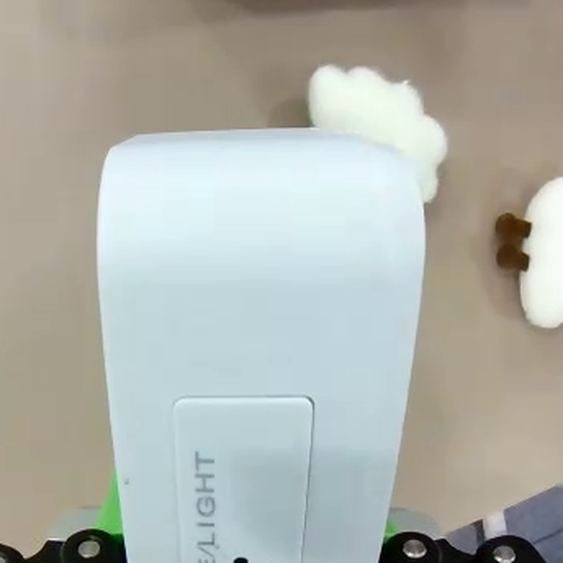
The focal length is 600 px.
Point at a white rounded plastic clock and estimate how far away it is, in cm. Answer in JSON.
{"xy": [256, 333], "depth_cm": 7.9}
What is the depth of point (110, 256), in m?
0.076
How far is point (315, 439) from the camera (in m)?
0.085
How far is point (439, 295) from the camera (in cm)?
37.3
